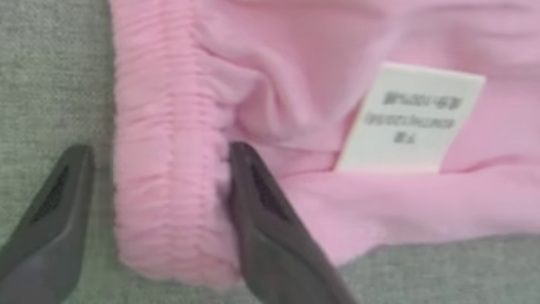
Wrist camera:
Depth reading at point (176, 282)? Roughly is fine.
~10 cm
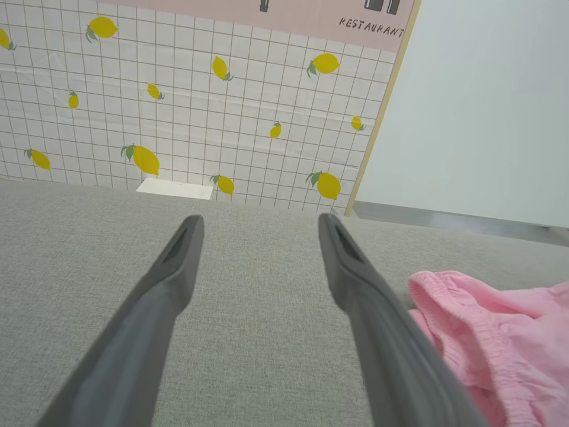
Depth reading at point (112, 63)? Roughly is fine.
~70 cm
